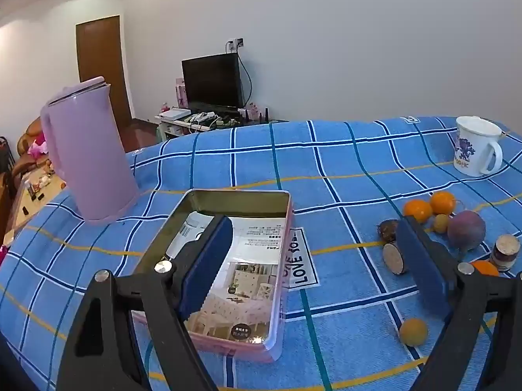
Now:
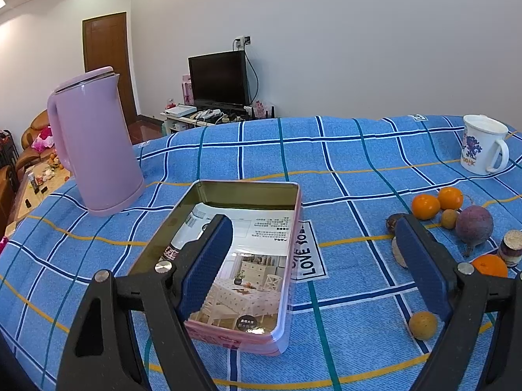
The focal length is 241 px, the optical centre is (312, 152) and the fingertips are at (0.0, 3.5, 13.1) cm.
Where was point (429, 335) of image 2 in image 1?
[420, 342]
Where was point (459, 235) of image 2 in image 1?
[451, 241]
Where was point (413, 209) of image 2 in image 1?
[406, 214]
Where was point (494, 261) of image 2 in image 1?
[485, 268]
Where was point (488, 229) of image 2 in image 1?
[481, 233]
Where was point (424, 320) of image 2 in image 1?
[414, 327]
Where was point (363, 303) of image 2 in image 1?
[354, 311]
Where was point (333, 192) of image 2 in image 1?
[325, 199]
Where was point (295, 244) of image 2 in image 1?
[287, 252]
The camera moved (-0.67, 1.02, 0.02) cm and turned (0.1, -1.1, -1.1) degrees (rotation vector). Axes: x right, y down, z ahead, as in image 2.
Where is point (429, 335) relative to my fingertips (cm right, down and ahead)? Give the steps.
In image 1: (420, 342)
Lens distortion: too large to triangulate
Depth ≈ 13.8 cm
Right of the camera ≈ 9.6 cm
Down from the camera ≈ 15.1 cm
From the fingertips = (right, down, depth) - fingertips = (9.6, 15.1, 13.8) - (0.0, 3.5, 13.1) = (9.6, 11.6, 0.7) cm
Would closing now pinch that exact spot? no
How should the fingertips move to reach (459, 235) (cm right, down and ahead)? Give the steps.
In image 1: (451, 241)
Lens distortion: large, but it mostly cancels out here
Without the rotation = (451, 241) rotated by (-0.1, 1.1, 1.1) degrees = (456, 245)
Parallax in y = 245 - 235 = 10 px
Pixels from centre = 245 - 152 = 93 px
Depth = (focal length * move down - pixels from centre * move ahead) / parallax = (241 * 1.02 - 93 * 0.02) / 10 = (245.82 - 1.86) / 10 = 243.96 / 10 = 24.4 cm
Right of the camera ≈ 18.1 cm
Down from the camera ≈ 10.3 cm
From the fingertips = (right, down, depth) - fingertips = (18.1, 10.3, 24.4) - (0.0, 3.5, 13.1) = (18.1, 6.8, 11.3) cm
Would closing now pinch that exact spot? no
